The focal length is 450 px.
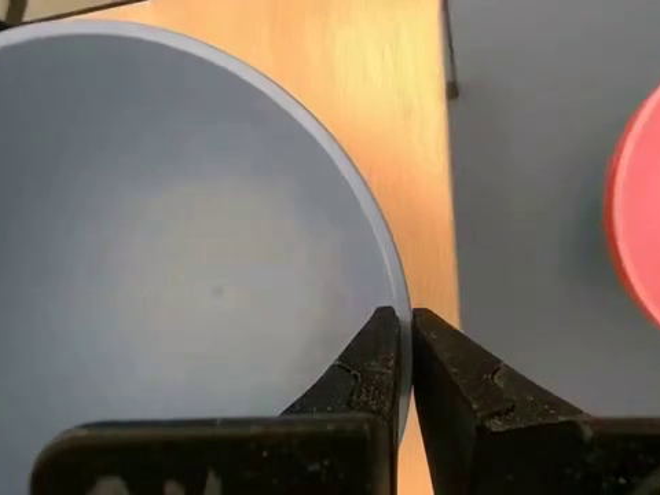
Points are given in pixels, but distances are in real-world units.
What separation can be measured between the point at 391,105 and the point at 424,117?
0.54 inches

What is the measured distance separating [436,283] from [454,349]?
0.279 ft

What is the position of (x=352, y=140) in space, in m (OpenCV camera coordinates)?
(0.009, -0.041, 0.174)

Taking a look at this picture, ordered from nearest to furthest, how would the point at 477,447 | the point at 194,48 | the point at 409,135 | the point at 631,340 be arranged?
1. the point at 477,447
2. the point at 194,48
3. the point at 409,135
4. the point at 631,340

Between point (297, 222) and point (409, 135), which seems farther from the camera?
point (409, 135)

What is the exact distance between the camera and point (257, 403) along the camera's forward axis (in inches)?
5.72

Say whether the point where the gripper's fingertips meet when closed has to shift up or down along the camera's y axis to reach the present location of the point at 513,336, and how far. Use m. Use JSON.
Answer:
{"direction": "down", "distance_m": 0.041}

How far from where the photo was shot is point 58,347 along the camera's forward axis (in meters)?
0.150

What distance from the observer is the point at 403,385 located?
9.1 cm

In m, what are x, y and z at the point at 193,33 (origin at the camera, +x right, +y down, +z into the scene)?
(-0.054, -0.085, 0.181)

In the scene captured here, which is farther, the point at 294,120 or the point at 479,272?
the point at 479,272

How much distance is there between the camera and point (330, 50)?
0.173m

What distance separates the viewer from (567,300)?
28.6 cm

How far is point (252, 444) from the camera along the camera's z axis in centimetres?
3.6

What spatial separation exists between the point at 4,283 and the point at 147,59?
0.284 feet

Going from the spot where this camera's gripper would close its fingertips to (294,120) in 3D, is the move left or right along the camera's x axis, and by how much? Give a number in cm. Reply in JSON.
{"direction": "left", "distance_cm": 2.7}

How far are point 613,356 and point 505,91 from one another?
0.194 metres

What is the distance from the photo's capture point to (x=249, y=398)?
0.146 metres

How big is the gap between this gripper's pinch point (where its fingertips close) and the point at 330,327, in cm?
3.2

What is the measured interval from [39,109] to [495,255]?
10.43 inches

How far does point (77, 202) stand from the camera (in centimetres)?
14.5

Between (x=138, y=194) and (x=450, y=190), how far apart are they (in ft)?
0.350

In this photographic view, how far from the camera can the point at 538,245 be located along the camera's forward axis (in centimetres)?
29.3

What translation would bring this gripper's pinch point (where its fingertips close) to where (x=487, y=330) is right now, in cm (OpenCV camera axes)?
(9.1, 3.8, 19.3)

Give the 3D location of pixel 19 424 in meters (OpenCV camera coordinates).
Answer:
(-0.095, 0.054, 0.142)

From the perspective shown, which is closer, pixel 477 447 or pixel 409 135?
pixel 477 447

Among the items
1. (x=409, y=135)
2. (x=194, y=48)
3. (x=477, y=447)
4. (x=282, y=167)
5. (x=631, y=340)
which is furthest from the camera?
(x=631, y=340)
